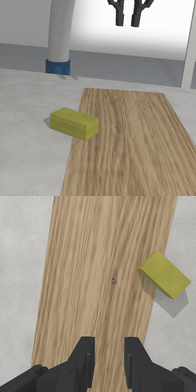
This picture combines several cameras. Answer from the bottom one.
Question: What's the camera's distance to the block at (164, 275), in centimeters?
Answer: 26.0 cm

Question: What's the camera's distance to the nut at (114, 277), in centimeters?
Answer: 29.2 cm

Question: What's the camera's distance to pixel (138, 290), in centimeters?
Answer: 29.7 cm

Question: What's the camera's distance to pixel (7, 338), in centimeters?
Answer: 33.0 cm

